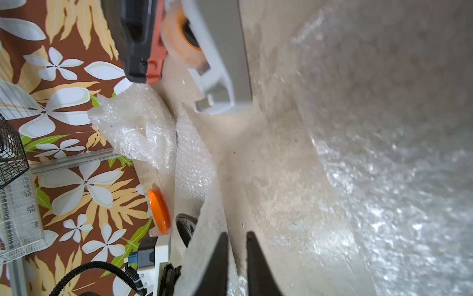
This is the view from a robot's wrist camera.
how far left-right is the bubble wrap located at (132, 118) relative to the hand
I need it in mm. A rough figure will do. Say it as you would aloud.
left: one hundred ninety-five millimetres
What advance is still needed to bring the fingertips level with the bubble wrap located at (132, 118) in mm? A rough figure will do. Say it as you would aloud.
two hundred thirty-five millimetres
